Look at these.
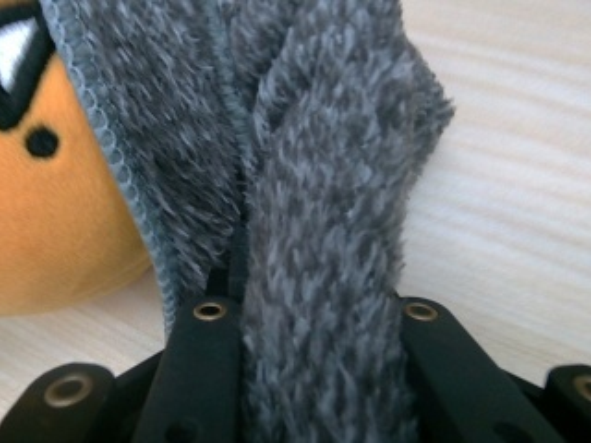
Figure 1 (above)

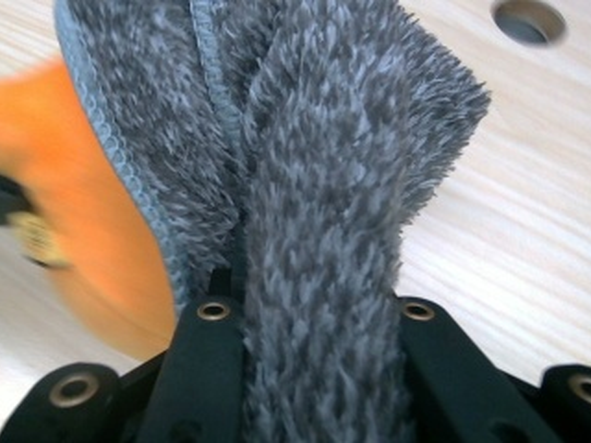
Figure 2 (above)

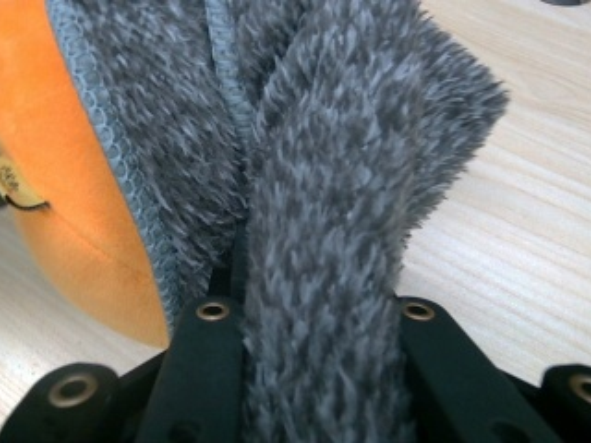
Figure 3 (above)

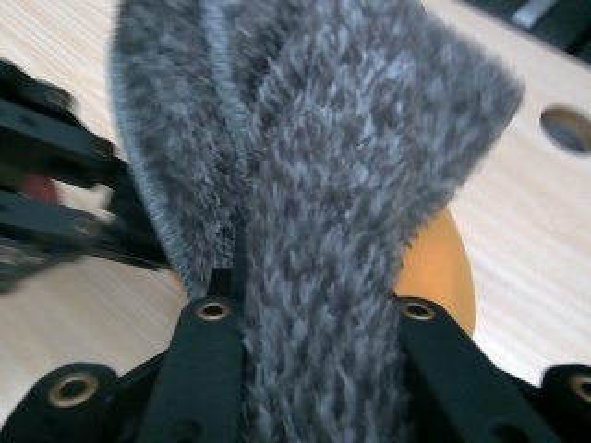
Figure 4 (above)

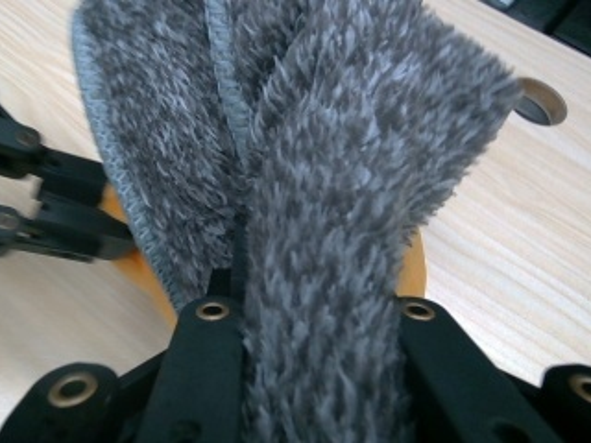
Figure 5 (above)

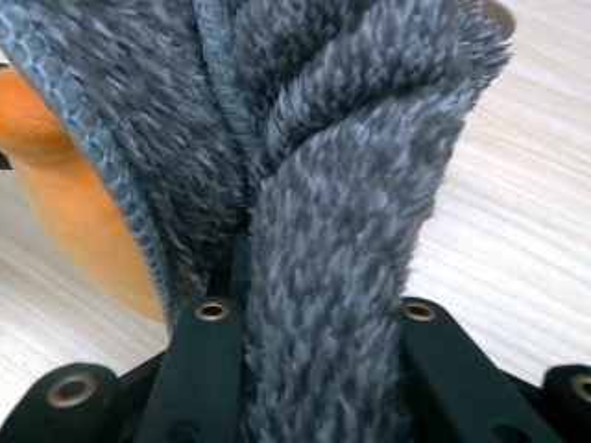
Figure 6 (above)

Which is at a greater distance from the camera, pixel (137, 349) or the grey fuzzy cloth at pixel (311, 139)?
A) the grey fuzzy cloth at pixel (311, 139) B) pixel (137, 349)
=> B
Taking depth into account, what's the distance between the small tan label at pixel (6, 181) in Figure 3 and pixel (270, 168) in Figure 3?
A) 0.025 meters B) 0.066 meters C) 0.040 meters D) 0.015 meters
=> B
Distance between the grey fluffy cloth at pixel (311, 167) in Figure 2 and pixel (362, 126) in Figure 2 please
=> 0.013 meters
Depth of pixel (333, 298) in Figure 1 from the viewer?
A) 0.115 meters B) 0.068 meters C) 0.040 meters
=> B
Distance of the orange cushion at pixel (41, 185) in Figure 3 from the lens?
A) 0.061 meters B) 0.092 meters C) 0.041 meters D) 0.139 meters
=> B
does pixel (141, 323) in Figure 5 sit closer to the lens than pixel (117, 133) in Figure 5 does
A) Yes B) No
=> B
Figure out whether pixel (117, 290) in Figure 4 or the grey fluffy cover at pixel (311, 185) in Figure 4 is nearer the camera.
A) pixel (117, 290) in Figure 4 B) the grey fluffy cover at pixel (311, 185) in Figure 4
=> B
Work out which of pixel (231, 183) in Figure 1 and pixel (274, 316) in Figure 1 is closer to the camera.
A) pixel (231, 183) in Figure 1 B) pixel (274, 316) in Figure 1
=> B
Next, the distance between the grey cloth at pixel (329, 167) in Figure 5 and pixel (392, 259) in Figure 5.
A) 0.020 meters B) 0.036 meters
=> A
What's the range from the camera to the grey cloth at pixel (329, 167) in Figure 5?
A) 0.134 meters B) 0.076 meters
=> B
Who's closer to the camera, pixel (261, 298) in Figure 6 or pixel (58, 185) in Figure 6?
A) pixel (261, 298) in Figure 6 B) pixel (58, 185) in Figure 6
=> A
